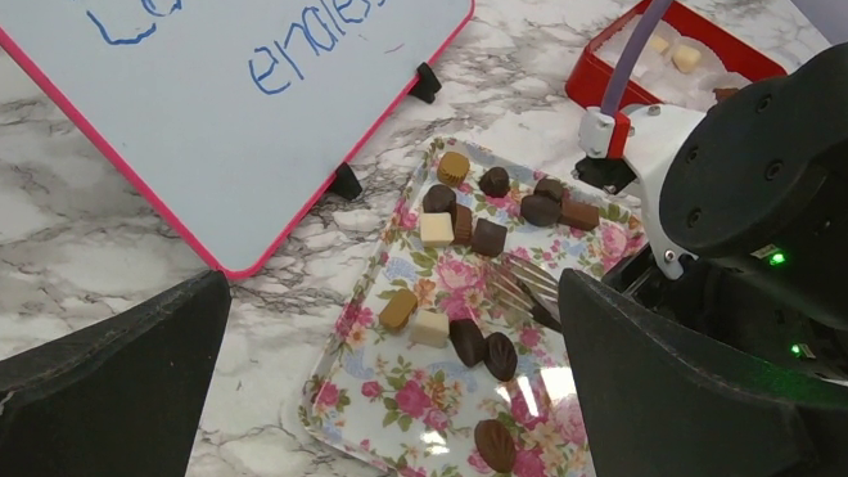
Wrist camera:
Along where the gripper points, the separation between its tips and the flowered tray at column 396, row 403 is 6.9 centimeters.
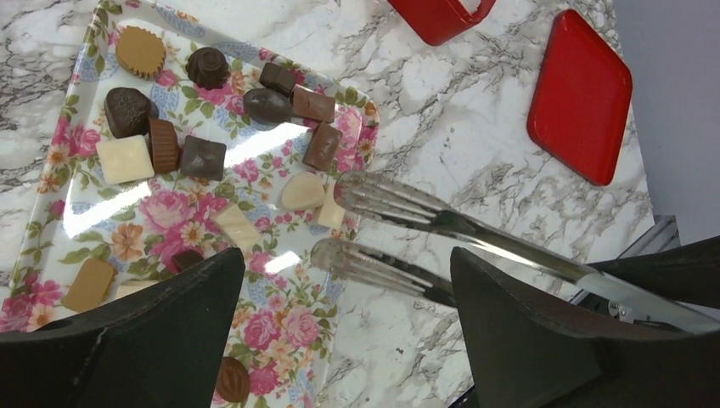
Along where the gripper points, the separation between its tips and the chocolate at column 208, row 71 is 15.6 centimeters.
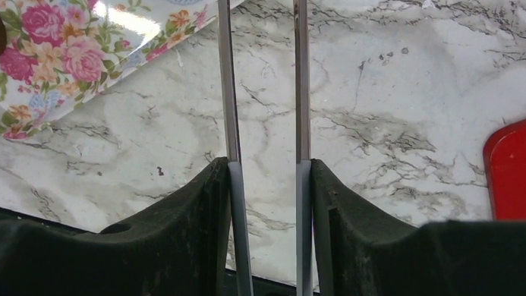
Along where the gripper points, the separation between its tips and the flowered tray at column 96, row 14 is 12.7 centimeters.
